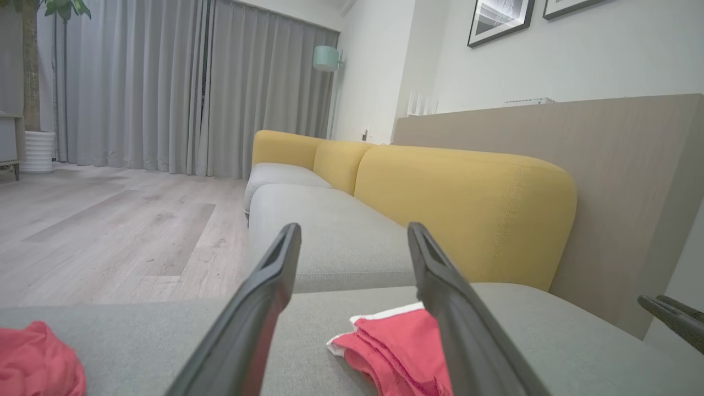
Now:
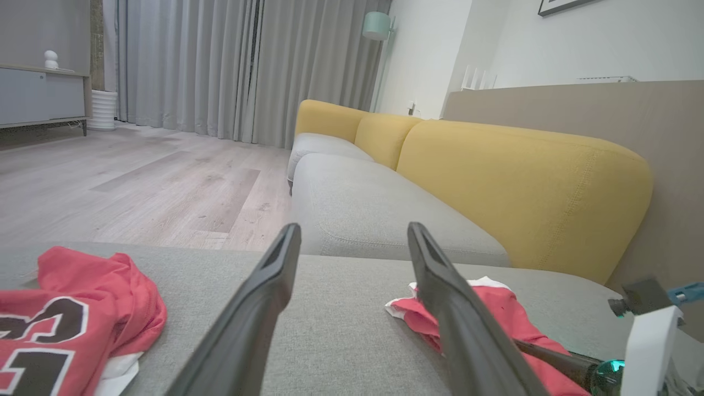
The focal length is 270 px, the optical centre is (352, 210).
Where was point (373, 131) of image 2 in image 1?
[330, 158]
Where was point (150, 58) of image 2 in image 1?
[92, 94]
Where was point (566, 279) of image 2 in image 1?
[509, 289]
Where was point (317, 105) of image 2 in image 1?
[272, 135]
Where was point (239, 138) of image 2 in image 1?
[193, 172]
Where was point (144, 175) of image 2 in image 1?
[85, 220]
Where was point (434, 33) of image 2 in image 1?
[379, 64]
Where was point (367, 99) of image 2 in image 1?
[323, 127]
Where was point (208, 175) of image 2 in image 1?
[158, 213]
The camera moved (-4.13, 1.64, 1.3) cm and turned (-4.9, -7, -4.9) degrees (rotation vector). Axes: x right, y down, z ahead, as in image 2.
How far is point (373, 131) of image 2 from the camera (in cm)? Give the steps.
Match in image 1: (330, 158)
Lens distortion: small
Corrected for the turn = (330, 158) rotated by (4.9, 7, 4.9) degrees = (369, 133)
Shift in x = 369 - 373 = -4 px, too small to triangulate
Depth by eye ≈ 218.3 cm
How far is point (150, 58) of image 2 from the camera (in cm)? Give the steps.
Match in image 1: (92, 94)
Lens distortion: too large to triangulate
Depth by eye ≈ 282.3 cm
